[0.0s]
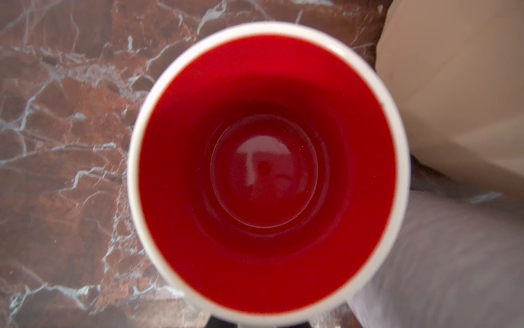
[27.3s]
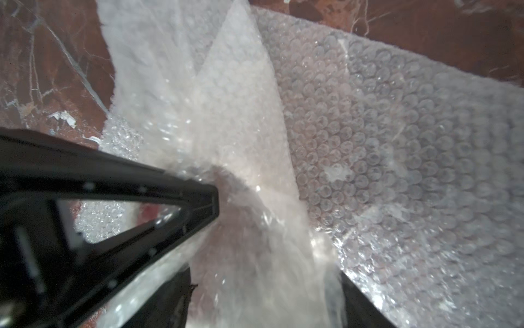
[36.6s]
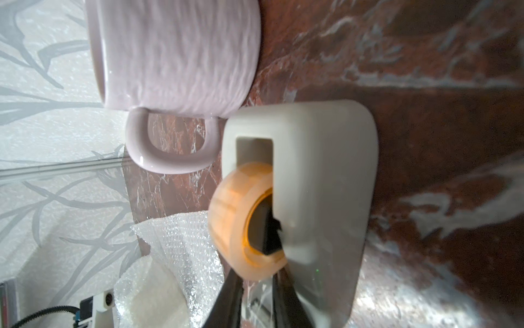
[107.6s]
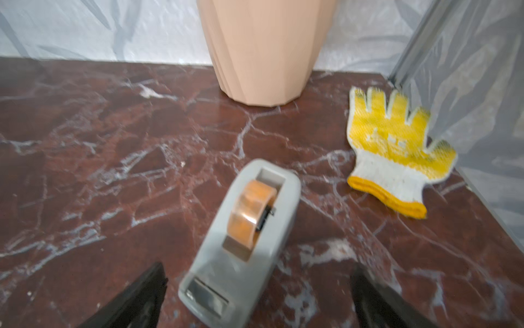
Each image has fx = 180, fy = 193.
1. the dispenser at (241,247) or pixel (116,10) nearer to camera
dispenser at (241,247)
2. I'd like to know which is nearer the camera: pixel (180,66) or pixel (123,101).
pixel (123,101)
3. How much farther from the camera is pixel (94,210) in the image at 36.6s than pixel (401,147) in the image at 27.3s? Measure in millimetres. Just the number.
590
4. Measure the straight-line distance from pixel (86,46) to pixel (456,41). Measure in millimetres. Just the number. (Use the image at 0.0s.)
216
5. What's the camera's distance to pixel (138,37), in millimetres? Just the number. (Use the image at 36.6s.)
83
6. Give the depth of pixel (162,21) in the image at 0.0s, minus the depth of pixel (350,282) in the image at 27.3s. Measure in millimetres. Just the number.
55
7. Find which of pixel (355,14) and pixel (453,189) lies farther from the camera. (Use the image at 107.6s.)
pixel (355,14)
